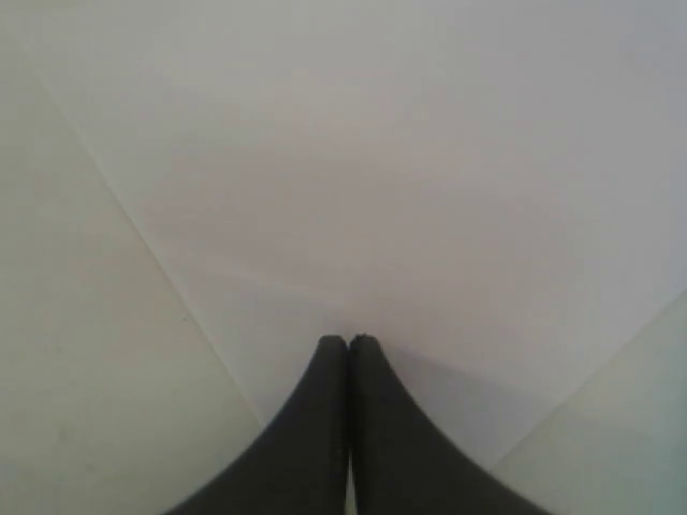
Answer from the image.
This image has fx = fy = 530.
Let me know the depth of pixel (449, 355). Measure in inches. 6 in.
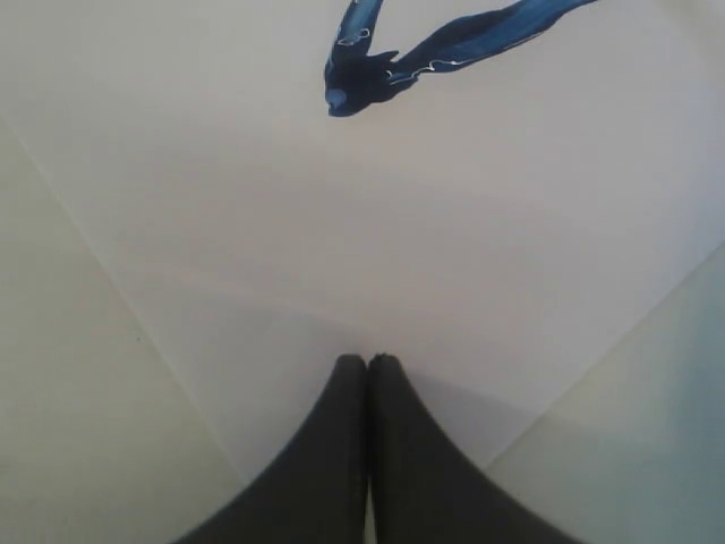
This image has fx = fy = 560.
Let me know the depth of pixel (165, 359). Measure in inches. 6 in.
